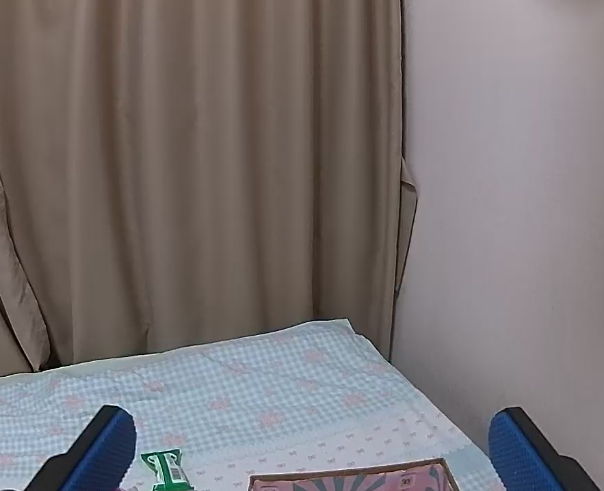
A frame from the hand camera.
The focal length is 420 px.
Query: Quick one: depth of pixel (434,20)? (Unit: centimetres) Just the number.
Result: 91.3
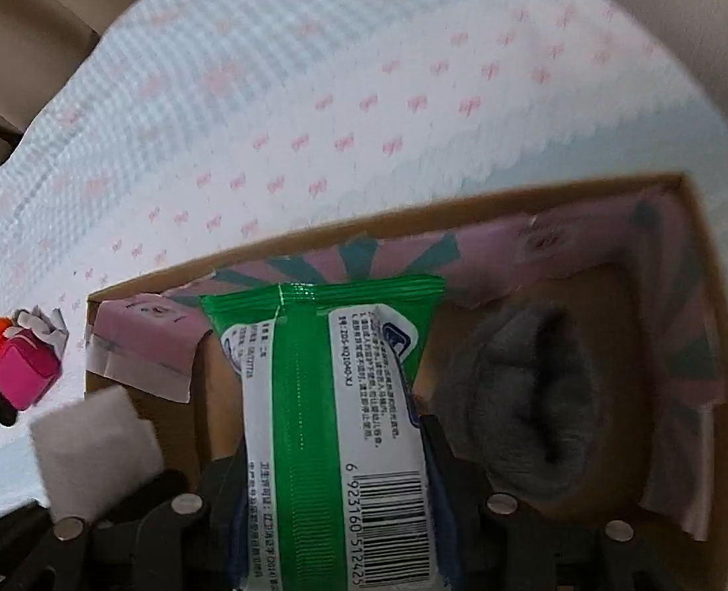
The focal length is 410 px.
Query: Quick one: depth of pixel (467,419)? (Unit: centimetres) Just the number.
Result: 15.7
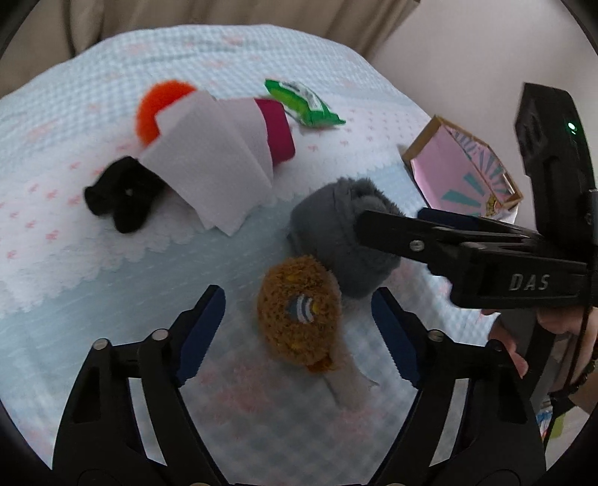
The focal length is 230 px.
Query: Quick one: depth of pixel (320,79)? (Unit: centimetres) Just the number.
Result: 43.6
